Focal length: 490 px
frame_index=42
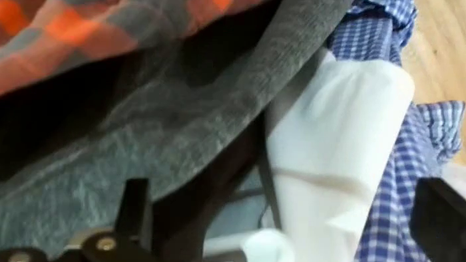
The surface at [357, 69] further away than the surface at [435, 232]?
Yes
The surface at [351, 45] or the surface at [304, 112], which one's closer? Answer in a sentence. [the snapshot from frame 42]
Between the surface at [304, 112] and the surface at [351, 45], the one that comes first in depth is the surface at [304, 112].
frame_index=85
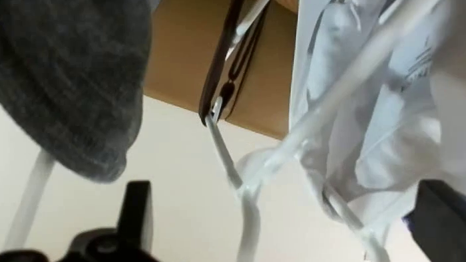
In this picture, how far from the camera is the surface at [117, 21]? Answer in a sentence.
Seen from the camera, the surface at [117, 21] lies at a depth of 7 in.
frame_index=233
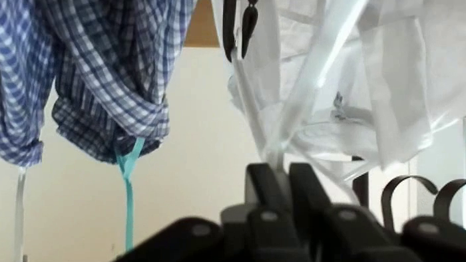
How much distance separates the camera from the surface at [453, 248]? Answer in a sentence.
The surface at [453, 248] appears at a camera distance of 5 in.
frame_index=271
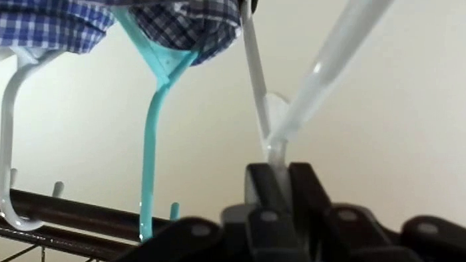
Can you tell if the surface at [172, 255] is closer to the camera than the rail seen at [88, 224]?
Yes
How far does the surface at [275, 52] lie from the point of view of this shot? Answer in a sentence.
The surface at [275, 52] is at a depth of 77 in.
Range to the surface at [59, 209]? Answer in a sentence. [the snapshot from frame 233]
Relative to the camera, the surface at [59, 209] sits at a depth of 81 in.
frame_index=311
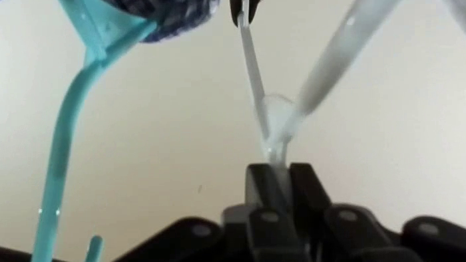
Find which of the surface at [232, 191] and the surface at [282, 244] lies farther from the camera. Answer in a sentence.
Of the surface at [232, 191] and the surface at [282, 244], the more distant from the viewpoint is the surface at [232, 191].
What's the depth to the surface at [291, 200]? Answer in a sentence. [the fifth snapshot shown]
The z-distance from the camera to the surface at [291, 200] is 6 in.
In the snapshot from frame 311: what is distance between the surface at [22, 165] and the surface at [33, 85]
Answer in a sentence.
The surface at [22, 165] and the surface at [33, 85] sit about 13 in from each other.
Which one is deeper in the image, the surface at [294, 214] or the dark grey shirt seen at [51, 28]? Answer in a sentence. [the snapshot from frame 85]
Between the dark grey shirt seen at [51, 28] and the surface at [294, 214], the more distant from the lens is the surface at [294, 214].
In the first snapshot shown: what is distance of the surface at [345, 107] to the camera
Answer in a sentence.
From the lens, the surface at [345, 107] is about 14 in away.
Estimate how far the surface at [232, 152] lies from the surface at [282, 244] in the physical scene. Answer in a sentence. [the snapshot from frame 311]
The straight-line distance between the surface at [282, 244] and the surface at [232, 152] is 71 in.
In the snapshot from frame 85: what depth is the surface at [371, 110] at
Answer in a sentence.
From the lens, the surface at [371, 110] is about 10 in away.
